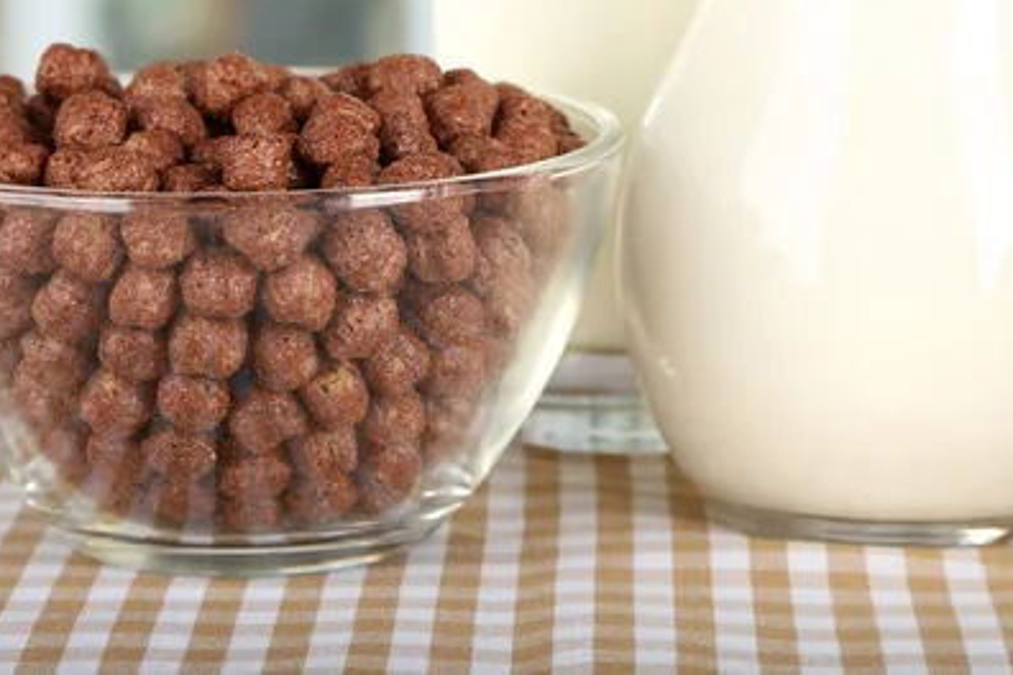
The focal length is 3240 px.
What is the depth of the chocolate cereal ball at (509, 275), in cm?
55.2
